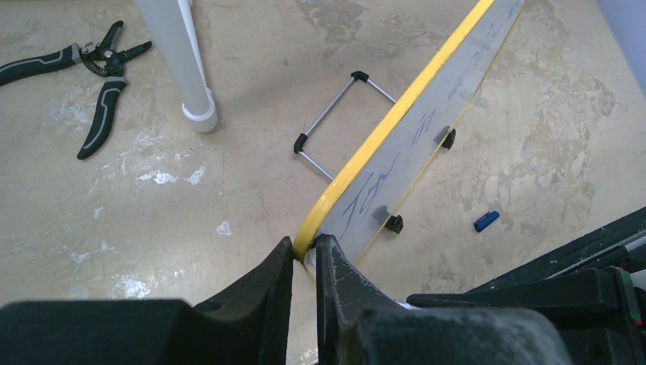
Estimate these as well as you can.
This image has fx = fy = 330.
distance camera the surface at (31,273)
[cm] The camera is 32.6 cm from the surface at (31,273).
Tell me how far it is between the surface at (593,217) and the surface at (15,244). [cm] 75.7 cm
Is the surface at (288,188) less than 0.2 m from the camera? no
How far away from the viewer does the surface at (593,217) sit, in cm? Roughly 50.9 cm from the viewpoint.
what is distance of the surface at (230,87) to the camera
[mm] 416 mm.
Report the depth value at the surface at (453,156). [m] Looks like 0.472 m.
